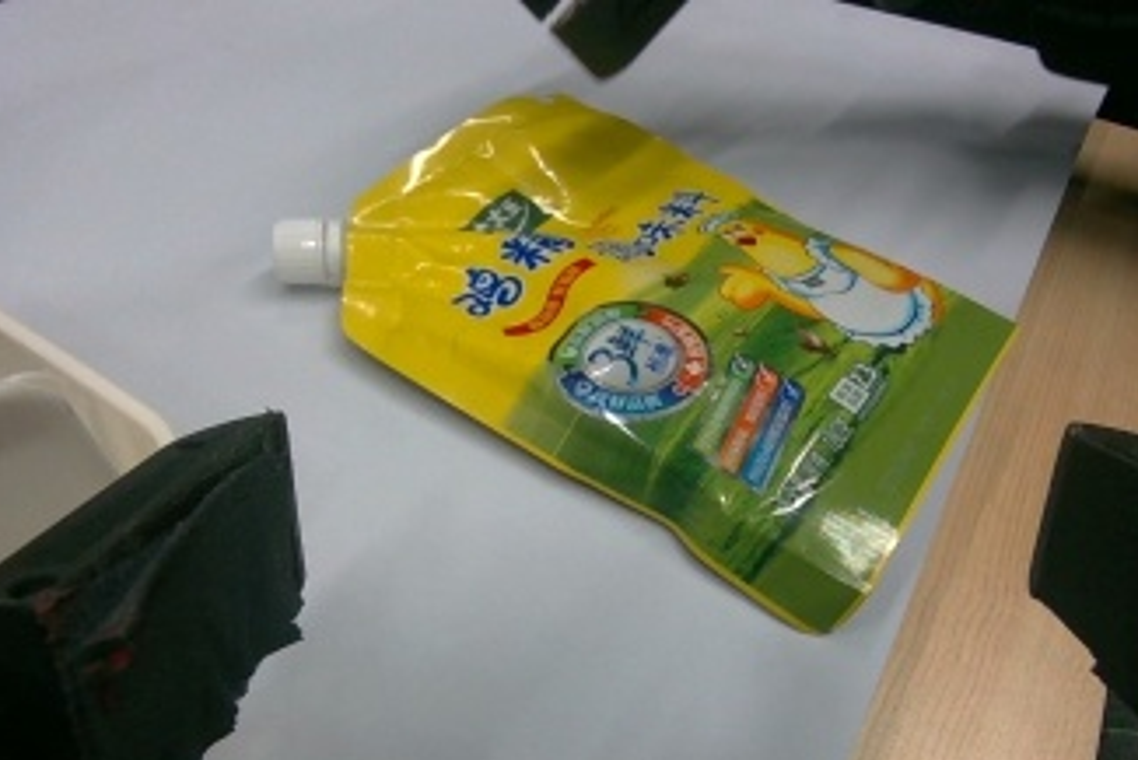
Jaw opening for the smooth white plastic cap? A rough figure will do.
approximately 0.02 metres
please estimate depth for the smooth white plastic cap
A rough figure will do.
approximately 0.23 metres
